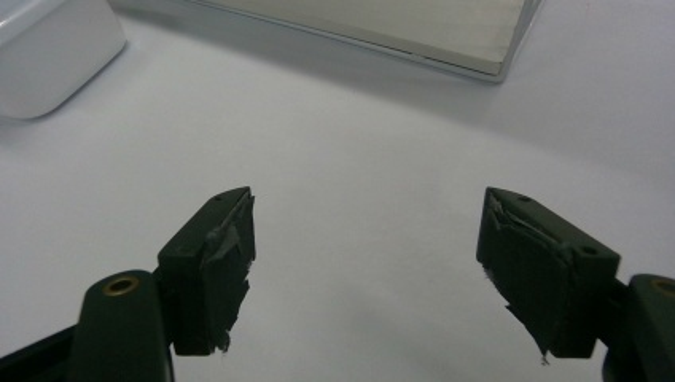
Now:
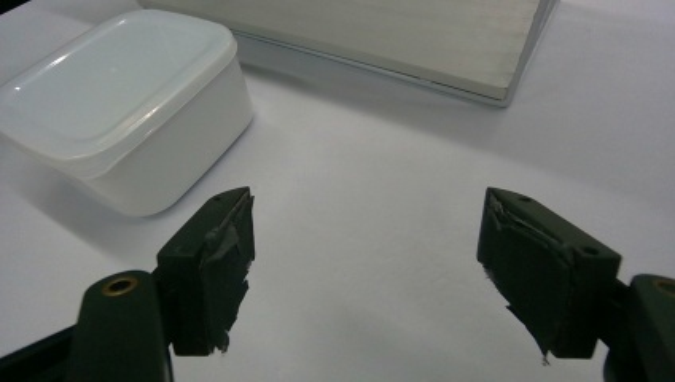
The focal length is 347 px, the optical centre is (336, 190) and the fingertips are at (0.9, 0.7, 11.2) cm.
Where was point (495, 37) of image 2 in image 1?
[490, 10]
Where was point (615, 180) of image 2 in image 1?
[612, 158]
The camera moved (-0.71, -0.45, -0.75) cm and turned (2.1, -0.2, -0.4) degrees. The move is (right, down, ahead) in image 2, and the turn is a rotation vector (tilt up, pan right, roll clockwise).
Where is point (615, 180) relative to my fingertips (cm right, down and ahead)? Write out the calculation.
Match in image 1: (612, 158)
Lens distortion: small
With the camera's turn undone = (612, 158) rotated by (-2.1, 0.2, 0.4) degrees = (613, 173)
Shift in y = 173 - 180 = -7 px, too small to triangulate
Depth ~ 19.5 cm
Right of the camera = (x - centre x) * depth / focal length = (615 - 336) * 19.5 / 347 = 15.7 cm
Down from the camera = (y - centre y) * depth / focal length = (180 - 190) * 19.5 / 347 = -0.6 cm
Offset = (right, down, depth) - fingertips = (15.7, -0.6, 19.5) - (0.9, 0.7, 11.2) = (14.8, -1.3, 8.3) cm
If I closed now, would that point be between the fingertips? no
